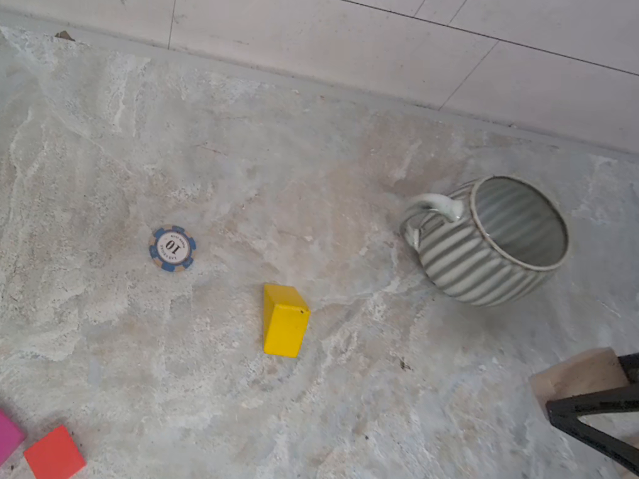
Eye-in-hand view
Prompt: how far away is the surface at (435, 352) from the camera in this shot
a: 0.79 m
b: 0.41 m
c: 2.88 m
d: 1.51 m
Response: b

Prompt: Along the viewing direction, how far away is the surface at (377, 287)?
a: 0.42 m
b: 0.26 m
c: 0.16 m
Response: a

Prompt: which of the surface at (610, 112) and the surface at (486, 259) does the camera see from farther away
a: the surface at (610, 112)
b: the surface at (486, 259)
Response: a

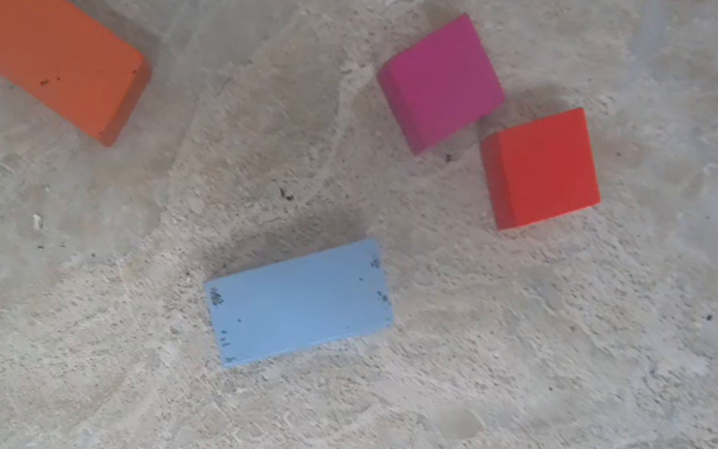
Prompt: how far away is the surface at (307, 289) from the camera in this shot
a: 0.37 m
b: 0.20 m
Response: b

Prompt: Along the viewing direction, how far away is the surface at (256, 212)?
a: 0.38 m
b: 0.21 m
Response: b

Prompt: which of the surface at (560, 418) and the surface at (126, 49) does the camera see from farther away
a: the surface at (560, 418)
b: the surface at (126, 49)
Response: a

